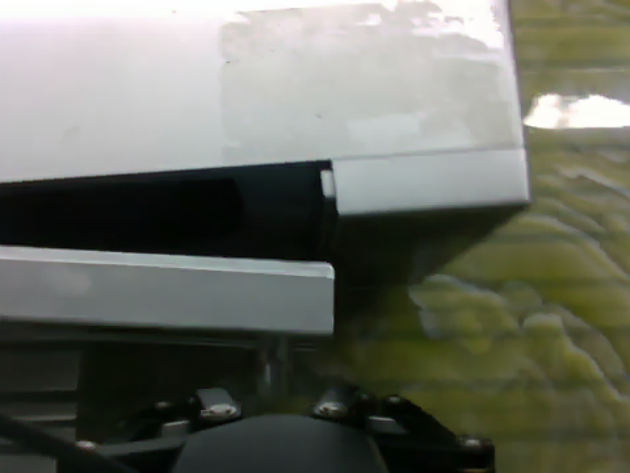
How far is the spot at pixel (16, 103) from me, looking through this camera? 22.7 cm
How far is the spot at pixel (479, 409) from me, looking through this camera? 48.5 cm
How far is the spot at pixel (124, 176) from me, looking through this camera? 22.4 cm
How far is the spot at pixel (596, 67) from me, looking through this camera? 56.4 cm
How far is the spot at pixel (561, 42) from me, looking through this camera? 56.8 cm
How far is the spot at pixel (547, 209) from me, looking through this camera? 53.1 cm
